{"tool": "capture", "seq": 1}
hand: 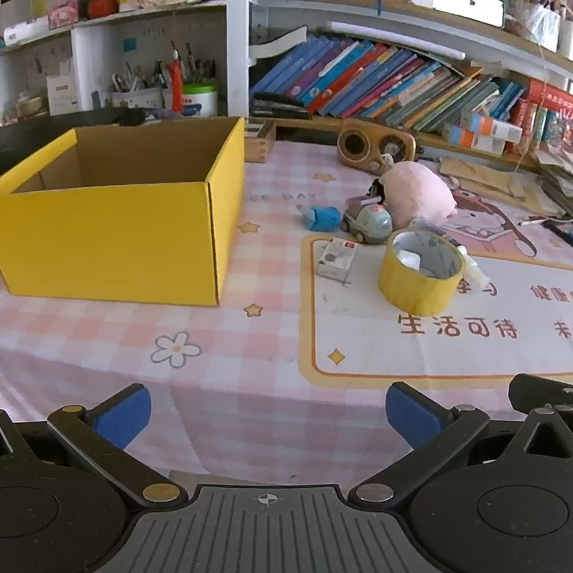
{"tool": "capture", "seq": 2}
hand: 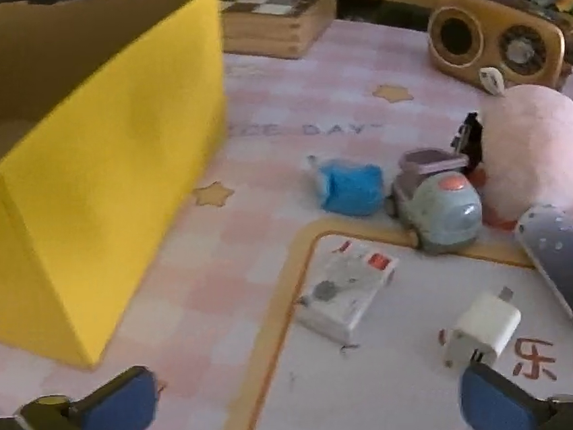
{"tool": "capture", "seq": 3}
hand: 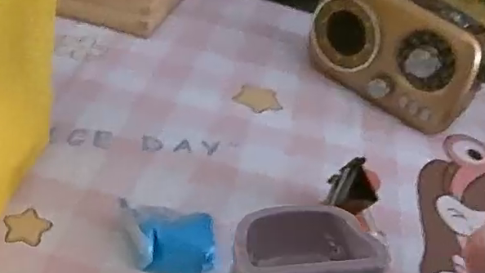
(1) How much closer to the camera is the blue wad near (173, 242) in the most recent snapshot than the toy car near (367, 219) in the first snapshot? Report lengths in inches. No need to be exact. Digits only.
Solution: 4
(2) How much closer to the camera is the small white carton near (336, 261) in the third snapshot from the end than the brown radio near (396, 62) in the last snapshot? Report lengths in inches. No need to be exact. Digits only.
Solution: 4
